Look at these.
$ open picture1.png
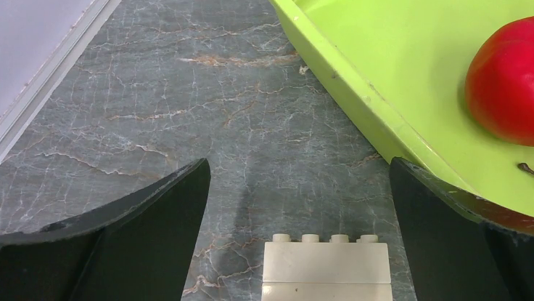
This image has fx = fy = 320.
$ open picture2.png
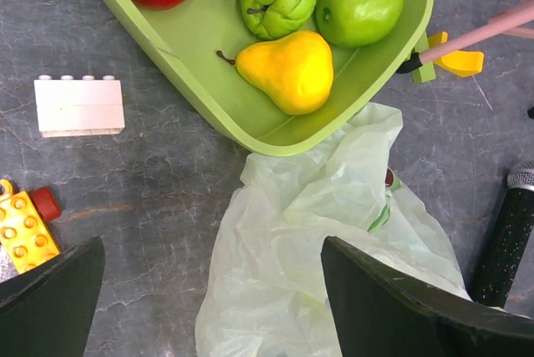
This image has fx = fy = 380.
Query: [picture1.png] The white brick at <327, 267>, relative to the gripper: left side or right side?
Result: right
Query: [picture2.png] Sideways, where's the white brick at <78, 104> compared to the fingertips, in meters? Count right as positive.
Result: -0.104
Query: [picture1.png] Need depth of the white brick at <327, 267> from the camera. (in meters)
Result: 0.156
